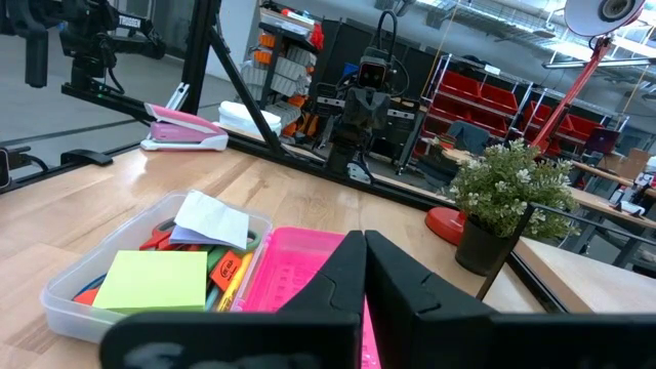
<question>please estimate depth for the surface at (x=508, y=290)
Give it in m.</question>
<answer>about 0.524 metres</answer>
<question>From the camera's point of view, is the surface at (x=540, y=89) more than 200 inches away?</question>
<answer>no</answer>
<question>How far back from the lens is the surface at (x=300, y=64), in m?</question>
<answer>about 2.699 metres</answer>
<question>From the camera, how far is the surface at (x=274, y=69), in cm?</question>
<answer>about 262.7 centimetres</answer>
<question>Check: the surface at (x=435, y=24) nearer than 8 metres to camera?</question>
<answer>yes</answer>
